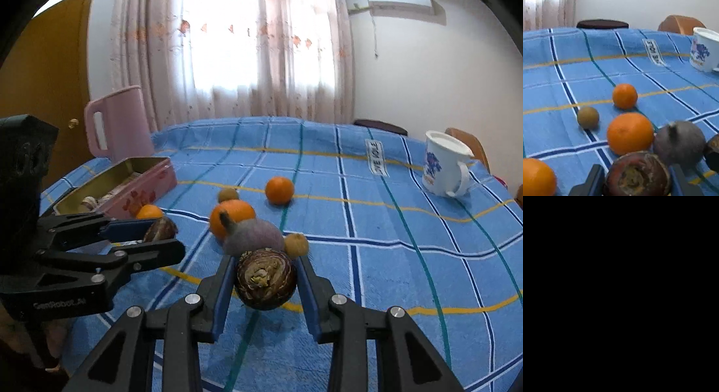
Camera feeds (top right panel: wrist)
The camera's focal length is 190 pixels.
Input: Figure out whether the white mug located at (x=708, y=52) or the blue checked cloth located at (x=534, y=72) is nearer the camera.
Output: The blue checked cloth
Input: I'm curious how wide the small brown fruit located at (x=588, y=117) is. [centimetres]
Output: 2.5 centimetres
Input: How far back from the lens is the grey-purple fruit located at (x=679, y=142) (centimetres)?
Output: 15.7 centimetres
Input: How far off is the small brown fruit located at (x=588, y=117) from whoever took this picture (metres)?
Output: 0.202 metres
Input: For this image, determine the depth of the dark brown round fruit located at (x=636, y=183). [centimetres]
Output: 10.2 centimetres
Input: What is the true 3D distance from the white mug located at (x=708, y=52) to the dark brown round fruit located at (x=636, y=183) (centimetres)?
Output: 40.5 centimetres
